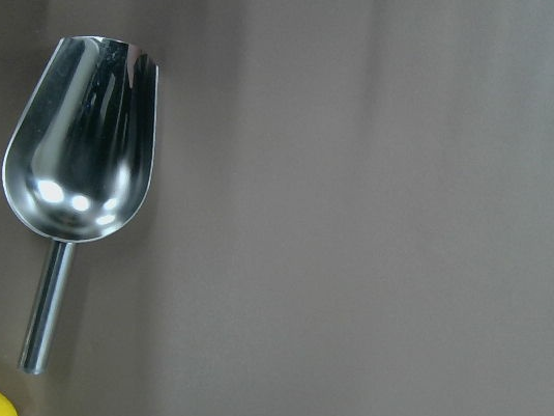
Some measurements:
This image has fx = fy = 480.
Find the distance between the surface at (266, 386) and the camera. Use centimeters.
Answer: 40.0 centimeters
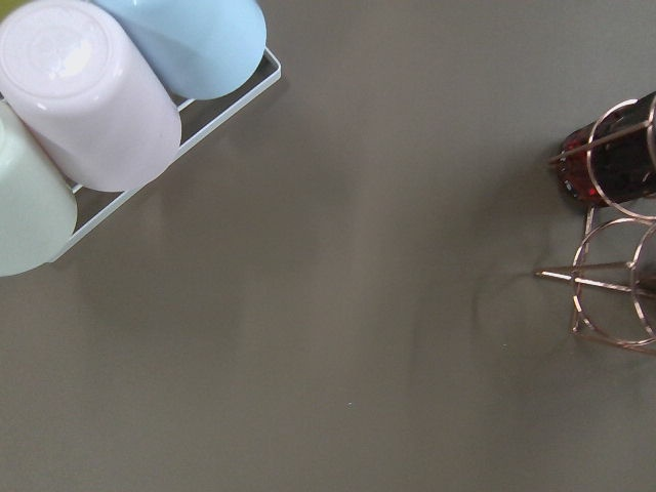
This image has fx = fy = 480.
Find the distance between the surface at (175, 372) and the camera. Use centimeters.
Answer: 36.5 centimeters
